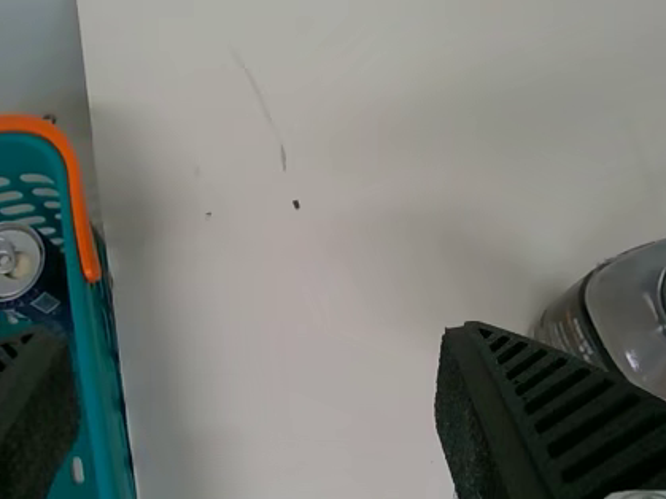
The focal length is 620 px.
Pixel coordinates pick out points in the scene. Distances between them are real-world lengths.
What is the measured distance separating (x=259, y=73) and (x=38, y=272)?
0.201 m

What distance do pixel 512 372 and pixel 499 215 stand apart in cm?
31.5

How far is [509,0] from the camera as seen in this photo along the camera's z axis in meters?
0.459

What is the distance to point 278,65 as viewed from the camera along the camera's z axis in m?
0.443

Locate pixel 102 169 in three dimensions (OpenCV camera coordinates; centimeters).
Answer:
(-15.8, -5.5, 41.8)

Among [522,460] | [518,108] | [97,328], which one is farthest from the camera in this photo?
[518,108]

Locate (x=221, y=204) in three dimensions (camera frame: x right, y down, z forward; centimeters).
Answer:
(-7.4, -3.0, 41.0)

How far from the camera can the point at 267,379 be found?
37.3 centimetres

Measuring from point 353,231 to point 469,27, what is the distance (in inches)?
6.84

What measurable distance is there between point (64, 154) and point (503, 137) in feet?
0.913

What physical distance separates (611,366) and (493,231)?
0.505 ft

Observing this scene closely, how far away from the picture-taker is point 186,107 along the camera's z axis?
43.3cm

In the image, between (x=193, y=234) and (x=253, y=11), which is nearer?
(x=193, y=234)

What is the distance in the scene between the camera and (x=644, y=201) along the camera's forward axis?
40.9cm

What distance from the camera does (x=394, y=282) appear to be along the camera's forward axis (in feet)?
1.287

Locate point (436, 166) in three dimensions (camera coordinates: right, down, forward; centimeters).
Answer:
(6.8, -5.5, 41.8)

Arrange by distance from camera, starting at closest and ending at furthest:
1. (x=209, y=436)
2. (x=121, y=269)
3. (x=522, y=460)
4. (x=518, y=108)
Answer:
(x=522, y=460) → (x=209, y=436) → (x=121, y=269) → (x=518, y=108)

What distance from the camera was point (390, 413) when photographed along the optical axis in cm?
36.6

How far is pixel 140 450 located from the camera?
0.359m

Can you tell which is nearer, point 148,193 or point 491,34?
point 148,193

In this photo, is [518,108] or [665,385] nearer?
[665,385]

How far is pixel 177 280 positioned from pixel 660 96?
1.132 ft

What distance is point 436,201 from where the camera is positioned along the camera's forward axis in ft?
1.345
